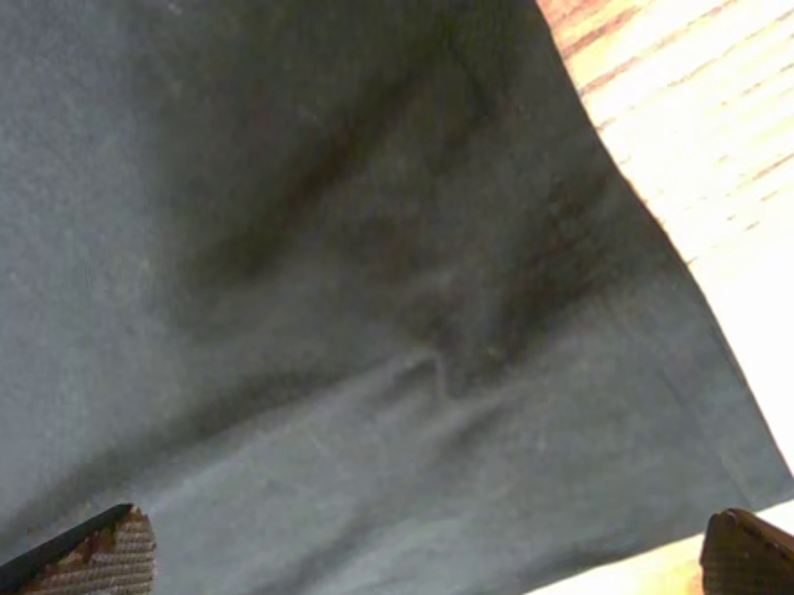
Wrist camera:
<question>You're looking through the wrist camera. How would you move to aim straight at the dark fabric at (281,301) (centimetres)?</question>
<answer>left by 3.9, then up by 1.2</answer>
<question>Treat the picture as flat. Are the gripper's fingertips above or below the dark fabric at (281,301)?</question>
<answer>below</answer>
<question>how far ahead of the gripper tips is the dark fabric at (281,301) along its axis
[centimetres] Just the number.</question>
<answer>7.2</answer>
